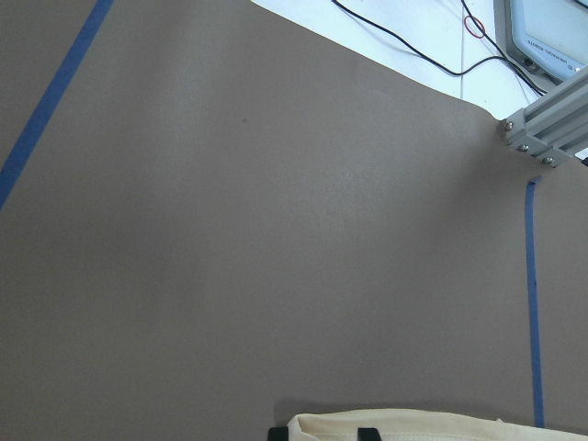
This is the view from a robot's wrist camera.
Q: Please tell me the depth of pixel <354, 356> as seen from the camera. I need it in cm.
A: 28.6 centimeters
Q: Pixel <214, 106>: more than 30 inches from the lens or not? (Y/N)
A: N
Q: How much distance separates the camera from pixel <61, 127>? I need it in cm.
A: 26.5 centimeters
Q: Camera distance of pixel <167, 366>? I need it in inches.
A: 9.5 inches
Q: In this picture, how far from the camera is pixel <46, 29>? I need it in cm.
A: 28.4 centimeters
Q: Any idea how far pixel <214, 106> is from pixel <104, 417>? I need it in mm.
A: 212 millimeters
